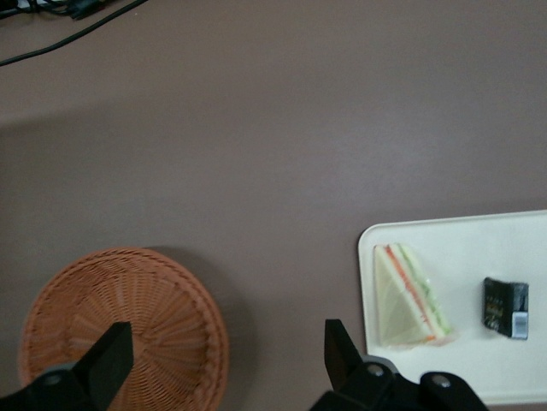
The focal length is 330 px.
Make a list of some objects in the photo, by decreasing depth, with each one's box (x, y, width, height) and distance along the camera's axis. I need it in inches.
brown wicker basket: [19, 248, 209, 163], 19.1 in
white tray: [358, 211, 189, 193], 19.1 in
small black box: [483, 277, 45, 63], 17.1 in
sandwich: [374, 243, 78, 103], 15.8 in

